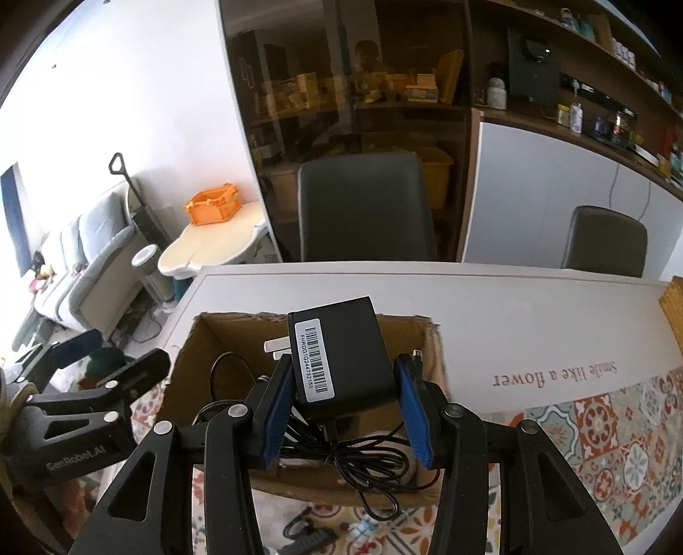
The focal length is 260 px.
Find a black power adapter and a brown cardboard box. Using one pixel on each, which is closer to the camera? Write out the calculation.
Black power adapter: at (342, 366), depth ≈ 10.3 cm
Brown cardboard box: at (214, 334), depth ≈ 26.1 cm
Comparison: 10.3 < 26.1
Answer: black power adapter
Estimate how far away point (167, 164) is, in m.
1.250
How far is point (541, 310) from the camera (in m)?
0.376
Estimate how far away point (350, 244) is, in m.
0.781
